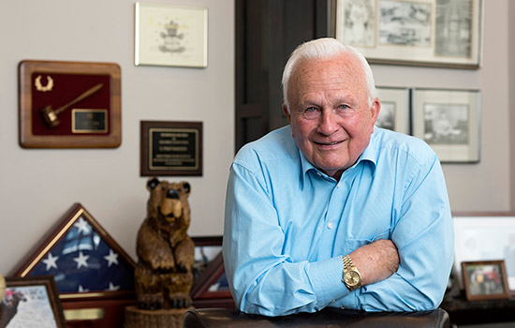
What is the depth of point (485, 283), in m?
3.623
